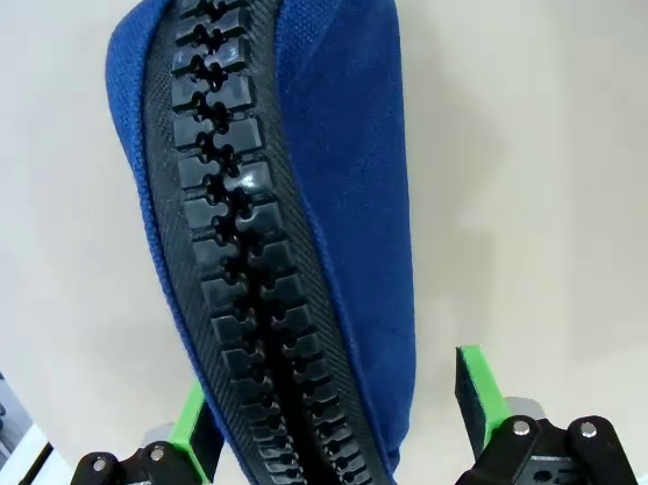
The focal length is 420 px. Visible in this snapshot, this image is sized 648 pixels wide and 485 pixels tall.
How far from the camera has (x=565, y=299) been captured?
0.651ft

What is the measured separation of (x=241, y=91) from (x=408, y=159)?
0.12 m

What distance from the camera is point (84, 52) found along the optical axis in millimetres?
160

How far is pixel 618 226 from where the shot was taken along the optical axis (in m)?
0.18

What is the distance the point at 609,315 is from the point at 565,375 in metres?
0.04

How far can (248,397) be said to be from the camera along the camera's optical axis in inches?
3.41

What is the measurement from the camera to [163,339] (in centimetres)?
21.6

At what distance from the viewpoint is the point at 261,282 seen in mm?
81

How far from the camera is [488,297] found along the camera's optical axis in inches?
7.85

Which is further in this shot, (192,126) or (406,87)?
(406,87)

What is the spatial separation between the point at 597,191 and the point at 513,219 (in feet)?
0.16

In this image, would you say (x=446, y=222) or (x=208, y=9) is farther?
(x=446, y=222)

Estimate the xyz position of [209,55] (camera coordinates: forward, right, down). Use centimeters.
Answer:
(7.3, -2.2, -3.5)

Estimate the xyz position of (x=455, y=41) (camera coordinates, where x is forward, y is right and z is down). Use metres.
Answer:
(0.154, 0.053, -0.083)

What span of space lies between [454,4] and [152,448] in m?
0.19

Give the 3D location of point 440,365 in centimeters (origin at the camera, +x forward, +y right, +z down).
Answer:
(21.7, 6.3, 6.7)

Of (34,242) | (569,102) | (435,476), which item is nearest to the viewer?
(569,102)

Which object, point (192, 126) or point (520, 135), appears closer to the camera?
point (192, 126)

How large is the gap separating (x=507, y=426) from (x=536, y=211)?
0.12m

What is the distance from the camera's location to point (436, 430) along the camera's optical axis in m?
0.24

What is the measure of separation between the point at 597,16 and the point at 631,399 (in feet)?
0.81

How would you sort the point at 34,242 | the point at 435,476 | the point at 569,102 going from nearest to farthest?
the point at 569,102 → the point at 34,242 → the point at 435,476

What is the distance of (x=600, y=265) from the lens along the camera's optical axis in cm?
19.0
